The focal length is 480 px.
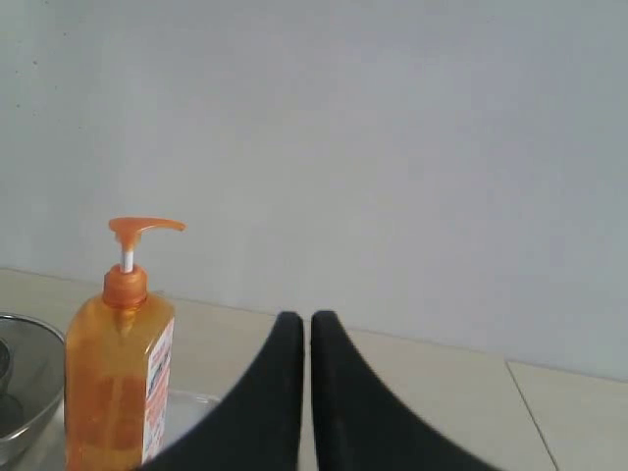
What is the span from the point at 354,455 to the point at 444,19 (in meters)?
0.638

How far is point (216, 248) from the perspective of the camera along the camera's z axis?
77.3cm

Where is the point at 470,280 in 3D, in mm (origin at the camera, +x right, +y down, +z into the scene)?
(249, 100, 764)

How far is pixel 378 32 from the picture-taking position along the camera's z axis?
62.4 centimetres

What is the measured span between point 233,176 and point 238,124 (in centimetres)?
7.9

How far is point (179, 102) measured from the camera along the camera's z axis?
67.9cm

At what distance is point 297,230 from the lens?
749mm

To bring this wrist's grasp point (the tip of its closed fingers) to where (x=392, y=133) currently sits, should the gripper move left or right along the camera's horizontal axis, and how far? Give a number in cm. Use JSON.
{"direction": "right", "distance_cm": 11.3}

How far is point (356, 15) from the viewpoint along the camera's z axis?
617 mm

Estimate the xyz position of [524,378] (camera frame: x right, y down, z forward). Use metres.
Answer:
(0.341, 0.260, 0.784)

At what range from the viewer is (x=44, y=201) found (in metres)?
0.756

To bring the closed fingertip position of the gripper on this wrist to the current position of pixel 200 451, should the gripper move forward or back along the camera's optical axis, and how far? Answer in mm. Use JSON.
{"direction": "back", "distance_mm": 58}

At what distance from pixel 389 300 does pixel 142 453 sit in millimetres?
445

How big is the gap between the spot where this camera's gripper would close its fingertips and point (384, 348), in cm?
71.1

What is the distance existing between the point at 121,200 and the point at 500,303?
0.618 metres

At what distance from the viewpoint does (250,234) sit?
0.757 metres

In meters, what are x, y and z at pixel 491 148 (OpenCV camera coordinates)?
(0.249, -0.094, 0.677)

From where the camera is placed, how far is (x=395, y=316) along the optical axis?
31.54 inches

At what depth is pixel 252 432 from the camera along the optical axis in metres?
0.068

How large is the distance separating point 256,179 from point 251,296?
8.26 inches

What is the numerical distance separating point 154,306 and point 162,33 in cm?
38.4

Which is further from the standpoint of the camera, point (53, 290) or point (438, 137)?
point (53, 290)

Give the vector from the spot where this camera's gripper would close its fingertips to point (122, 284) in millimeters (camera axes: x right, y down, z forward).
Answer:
(-163, 26, 298)

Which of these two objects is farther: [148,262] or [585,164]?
[148,262]

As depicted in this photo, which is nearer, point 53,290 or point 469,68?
point 469,68
